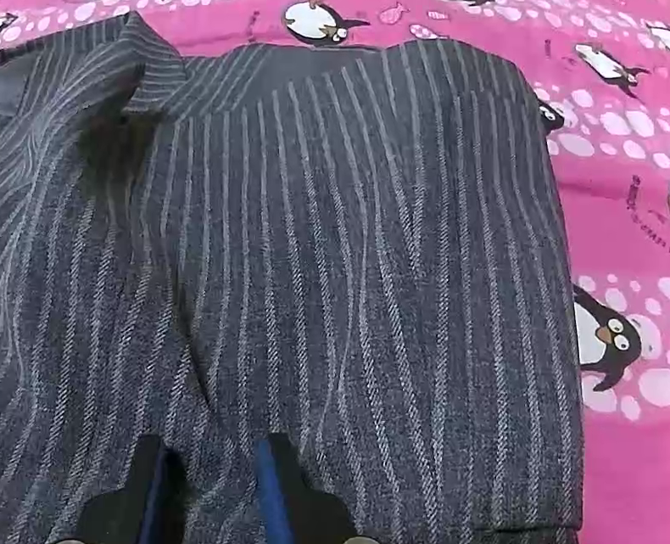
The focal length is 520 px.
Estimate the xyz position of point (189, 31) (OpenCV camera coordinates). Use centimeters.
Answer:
(-8.8, -16.2, 31.4)

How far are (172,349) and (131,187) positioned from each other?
7.7 centimetres

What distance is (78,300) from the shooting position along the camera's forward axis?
130mm

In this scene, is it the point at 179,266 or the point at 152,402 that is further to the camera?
the point at 179,266

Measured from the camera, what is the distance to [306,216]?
0.167 metres

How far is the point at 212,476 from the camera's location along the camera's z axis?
0.109 meters

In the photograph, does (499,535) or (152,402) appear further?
(152,402)

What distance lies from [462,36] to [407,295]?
222mm

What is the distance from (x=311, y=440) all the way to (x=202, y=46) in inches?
10.95

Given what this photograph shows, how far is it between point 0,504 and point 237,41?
0.293 m

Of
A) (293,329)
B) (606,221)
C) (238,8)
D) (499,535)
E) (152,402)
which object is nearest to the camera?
(499,535)

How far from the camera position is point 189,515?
0.098m

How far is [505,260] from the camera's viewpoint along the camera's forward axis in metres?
0.146

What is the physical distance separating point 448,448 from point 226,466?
0.051 m

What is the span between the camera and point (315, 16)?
0.999 feet

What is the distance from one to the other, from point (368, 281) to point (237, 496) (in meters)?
0.067

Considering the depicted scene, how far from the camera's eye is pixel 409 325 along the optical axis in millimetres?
132

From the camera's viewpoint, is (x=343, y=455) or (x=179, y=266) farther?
(x=179, y=266)

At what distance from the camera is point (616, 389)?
0.145 metres

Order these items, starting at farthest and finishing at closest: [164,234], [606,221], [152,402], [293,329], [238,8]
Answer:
[238,8] → [606,221] → [164,234] → [293,329] → [152,402]

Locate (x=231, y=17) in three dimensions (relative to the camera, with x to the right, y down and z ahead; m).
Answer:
(-0.059, -0.169, 0.313)

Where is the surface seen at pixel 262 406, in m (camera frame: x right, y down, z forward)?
(-0.017, 0.033, 0.126)

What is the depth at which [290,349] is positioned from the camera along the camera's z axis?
0.446ft
